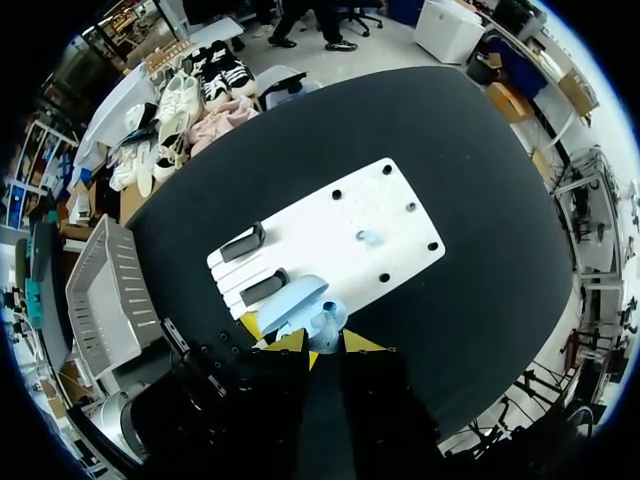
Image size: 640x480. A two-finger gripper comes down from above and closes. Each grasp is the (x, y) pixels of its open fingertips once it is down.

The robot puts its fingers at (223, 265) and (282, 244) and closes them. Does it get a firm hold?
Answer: No

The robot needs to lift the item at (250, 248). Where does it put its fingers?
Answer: [[241, 232], [255, 260]]

